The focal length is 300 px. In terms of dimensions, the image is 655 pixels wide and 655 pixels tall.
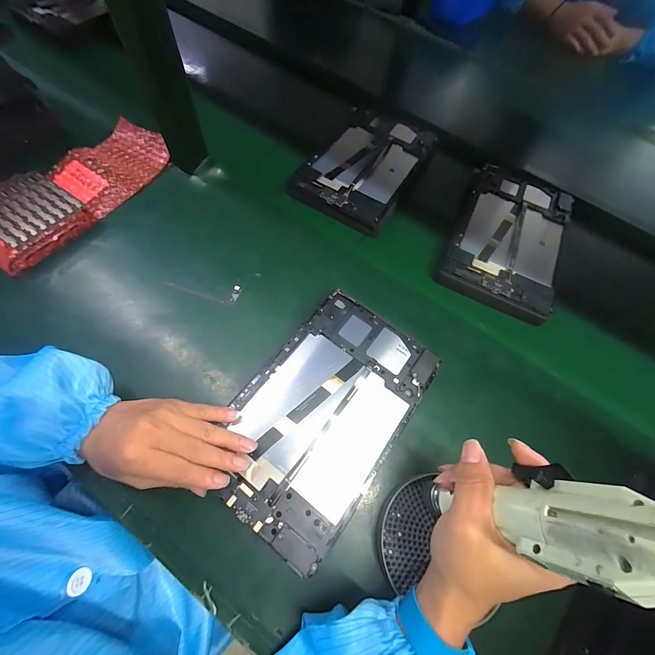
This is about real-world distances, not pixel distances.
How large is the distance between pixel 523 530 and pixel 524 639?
19.9 centimetres

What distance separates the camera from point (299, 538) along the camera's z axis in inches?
10.05

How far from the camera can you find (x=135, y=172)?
17.40 inches

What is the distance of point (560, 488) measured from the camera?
0.547ft

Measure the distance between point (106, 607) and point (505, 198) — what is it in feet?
2.23

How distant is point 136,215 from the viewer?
0.42 m

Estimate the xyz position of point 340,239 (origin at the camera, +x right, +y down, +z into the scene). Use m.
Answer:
(0.018, -0.126, 0.431)

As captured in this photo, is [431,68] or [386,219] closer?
[386,219]

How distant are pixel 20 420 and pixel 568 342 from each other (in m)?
0.58

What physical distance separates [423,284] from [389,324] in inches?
4.10

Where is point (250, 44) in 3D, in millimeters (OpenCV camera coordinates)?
(-163, -597, 638)

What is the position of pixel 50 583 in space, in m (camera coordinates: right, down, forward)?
(-0.224, 0.207, 0.244)

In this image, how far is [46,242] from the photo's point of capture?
1.204 feet

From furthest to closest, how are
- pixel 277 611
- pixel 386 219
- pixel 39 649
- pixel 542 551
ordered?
pixel 386 219 → pixel 277 611 → pixel 39 649 → pixel 542 551

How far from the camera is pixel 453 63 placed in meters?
0.71

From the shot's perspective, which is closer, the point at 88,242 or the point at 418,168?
the point at 88,242

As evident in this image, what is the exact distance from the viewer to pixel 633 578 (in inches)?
4.75

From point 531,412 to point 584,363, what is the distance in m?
0.12

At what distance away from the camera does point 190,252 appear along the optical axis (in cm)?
39.5

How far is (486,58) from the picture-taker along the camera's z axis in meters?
0.72

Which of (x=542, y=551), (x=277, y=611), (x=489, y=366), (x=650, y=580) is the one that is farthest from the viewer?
(x=489, y=366)

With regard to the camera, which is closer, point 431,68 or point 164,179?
point 164,179

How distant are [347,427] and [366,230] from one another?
268mm
